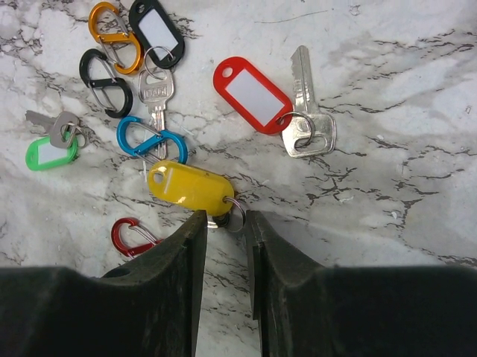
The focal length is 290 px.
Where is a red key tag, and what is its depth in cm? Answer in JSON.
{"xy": [257, 100], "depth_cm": 14.5}
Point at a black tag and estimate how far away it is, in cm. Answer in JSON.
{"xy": [159, 33], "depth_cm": 16.4}
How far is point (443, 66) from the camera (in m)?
0.120
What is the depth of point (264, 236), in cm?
10.5
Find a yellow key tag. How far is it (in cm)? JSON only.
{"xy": [191, 187], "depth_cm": 15.0}
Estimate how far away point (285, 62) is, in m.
0.143
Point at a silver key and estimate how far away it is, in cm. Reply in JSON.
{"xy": [299, 130], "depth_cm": 14.0}
